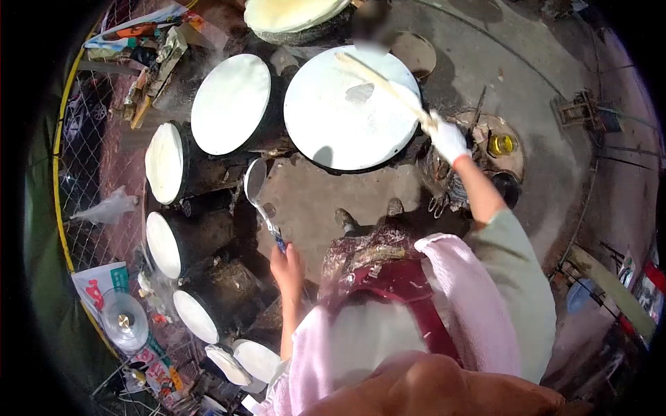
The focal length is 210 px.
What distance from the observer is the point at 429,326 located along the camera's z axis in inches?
8.13

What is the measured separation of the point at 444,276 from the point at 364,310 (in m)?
0.12

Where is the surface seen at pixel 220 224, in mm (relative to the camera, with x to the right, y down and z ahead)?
(-770, 16, 1110)

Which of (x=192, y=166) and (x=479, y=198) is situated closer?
(x=479, y=198)

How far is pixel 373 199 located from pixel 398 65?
0.93m

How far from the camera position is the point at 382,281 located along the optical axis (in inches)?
13.68

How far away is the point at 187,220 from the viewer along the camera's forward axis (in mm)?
898

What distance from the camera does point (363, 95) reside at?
0.51 m

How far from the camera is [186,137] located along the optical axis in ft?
2.13

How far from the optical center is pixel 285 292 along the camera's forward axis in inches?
16.09

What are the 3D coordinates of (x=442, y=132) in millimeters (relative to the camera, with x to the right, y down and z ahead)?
(231, -220, 463)

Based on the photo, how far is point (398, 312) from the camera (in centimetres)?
25.6

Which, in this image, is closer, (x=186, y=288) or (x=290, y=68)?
(x=290, y=68)

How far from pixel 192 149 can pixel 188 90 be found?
37.0cm

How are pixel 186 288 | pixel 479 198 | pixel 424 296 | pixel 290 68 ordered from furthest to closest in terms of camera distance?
1. pixel 186 288
2. pixel 290 68
3. pixel 479 198
4. pixel 424 296

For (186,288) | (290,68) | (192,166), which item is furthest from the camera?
(186,288)

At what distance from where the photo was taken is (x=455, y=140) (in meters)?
0.44

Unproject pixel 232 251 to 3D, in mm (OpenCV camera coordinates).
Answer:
(-865, 224, 1407)

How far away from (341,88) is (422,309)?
0.56m

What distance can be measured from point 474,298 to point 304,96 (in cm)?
62.0

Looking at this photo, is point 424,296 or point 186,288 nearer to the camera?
point 424,296

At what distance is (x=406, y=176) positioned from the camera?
1.29 metres

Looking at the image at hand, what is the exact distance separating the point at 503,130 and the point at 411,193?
775 mm
